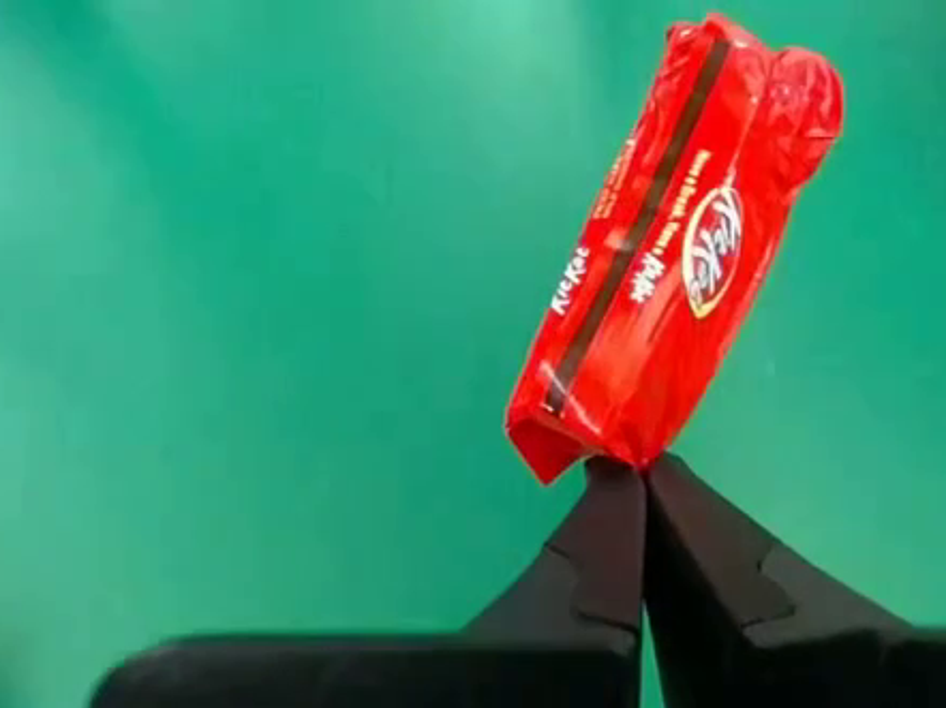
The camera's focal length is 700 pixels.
**Question:** I'm curious how long the red-wrapped candy at x=673, y=236 is. (Unit: m) Leave out the unit.
**Answer:** 0.069

**Question:** How wide does the red-wrapped candy at x=673, y=236 measure? (Unit: m) Leave out the unit.
**Answer:** 0.028

**Question:** What is the distance between the camera and the red-wrapped candy at x=673, y=236? (Unit: m) Leave out the unit.
**Answer:** 0.102

